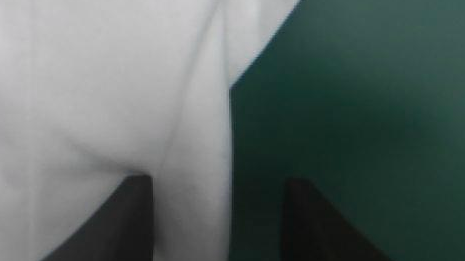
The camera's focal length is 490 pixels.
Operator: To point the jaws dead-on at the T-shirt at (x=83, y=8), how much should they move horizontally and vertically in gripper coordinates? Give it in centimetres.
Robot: Go 3.2cm to the left and 4.8cm up.
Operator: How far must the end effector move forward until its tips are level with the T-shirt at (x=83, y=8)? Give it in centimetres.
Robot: Around 1.5cm forward.
